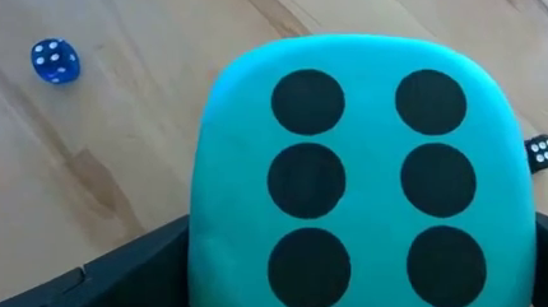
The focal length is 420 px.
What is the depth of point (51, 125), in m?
0.18
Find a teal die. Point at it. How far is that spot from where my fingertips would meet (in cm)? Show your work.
Where the fingertips would meet: at (368, 235), depth ≈ 10.9 cm
Teal die: at (361, 198), depth ≈ 9.0 cm
Ahead = object depth − fingertip depth = 9.0 − 10.9 = -1.9 cm
Right of the fingertips ≈ -0.3 cm
Down from the fingertips ≈ -1.1 cm
Straight-line distance = √(ahead² + right² + down²) = √((-1.9)² + (-0.3)² + (-1.1)²) = 2.2 cm
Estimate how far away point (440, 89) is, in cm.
9.7
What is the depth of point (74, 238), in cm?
16.4
